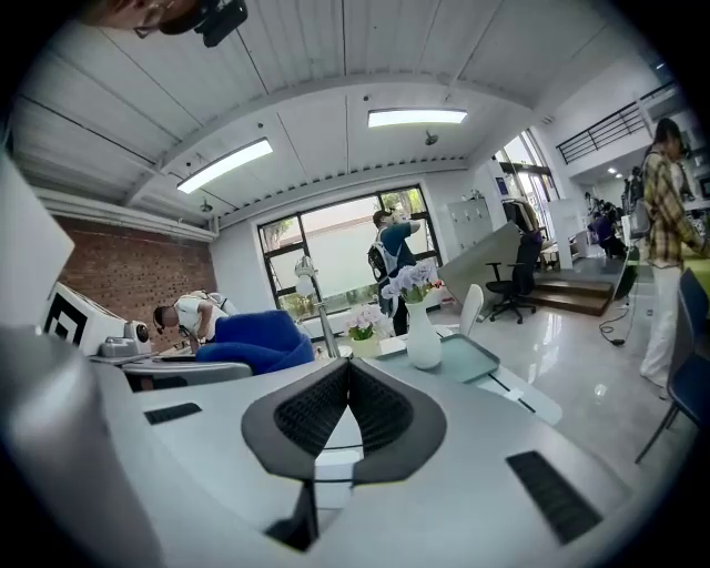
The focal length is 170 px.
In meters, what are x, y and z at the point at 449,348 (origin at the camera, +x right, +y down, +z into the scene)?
(0.327, 0.236, 0.504)

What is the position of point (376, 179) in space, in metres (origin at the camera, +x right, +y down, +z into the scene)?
(0.427, -1.903, 2.883)

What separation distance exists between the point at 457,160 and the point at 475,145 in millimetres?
527

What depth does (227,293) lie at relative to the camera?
3085 mm

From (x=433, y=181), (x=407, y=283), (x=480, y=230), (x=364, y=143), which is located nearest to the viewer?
(x=407, y=283)

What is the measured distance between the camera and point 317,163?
2320 mm

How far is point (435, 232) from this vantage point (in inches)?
124.66

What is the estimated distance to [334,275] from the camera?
10.950ft

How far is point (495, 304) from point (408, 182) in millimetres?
2751

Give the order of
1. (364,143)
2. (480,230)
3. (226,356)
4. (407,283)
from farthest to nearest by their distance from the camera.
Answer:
(480,230)
(364,143)
(407,283)
(226,356)

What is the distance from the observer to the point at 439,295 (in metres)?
2.83

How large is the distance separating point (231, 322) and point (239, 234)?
3817mm

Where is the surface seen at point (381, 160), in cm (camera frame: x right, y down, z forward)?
(48.1, -213.0, 260.6)

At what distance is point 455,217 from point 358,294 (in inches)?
89.77

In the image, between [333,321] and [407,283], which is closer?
[407,283]

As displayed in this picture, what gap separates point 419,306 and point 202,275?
393.6cm

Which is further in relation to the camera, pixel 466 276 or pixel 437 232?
pixel 437 232

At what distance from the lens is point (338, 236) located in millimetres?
3302

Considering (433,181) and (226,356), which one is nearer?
(226,356)

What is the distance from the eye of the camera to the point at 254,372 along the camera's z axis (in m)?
0.12

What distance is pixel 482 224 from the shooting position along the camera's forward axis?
253.4cm

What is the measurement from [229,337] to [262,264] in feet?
11.58

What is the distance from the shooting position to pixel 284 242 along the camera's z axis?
329.6 cm
